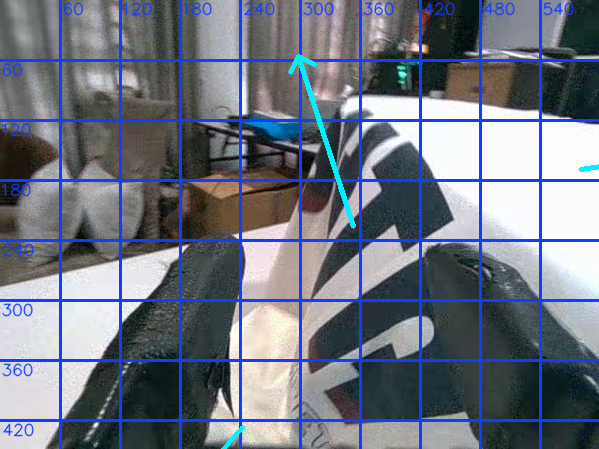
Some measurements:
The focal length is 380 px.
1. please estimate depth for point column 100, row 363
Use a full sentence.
Point column 100, row 363 sits 61 millimeters from the camera.
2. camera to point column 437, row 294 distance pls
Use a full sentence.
Point column 437, row 294 sits 97 millimeters from the camera.
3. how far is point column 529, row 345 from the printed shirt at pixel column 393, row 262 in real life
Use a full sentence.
The 3D distance between the printed shirt at pixel column 393, row 262 and point column 529, row 345 comes to 139 millimeters.
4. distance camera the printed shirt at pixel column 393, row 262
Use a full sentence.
The distance between the lens and the printed shirt at pixel column 393, row 262 is 200 millimeters.
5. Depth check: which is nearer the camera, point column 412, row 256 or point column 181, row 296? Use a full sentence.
Of point column 181, row 296 and point column 412, row 256, the one nearer the lens is point column 181, row 296.
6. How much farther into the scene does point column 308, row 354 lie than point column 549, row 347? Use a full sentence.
The distance from the camera to point column 308, row 354 exceeds that to point column 549, row 347 by 171 millimeters.
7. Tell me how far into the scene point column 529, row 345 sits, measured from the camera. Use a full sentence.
As far as I can tell, point column 529, row 345 is 62 millimeters from the camera.
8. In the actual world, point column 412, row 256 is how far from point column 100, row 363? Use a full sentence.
The distance from point column 412, row 256 to point column 100, row 363 is 157 millimeters.
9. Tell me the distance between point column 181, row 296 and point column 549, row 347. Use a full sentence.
The distance from point column 181, row 296 to point column 549, row 347 is 62 millimeters.
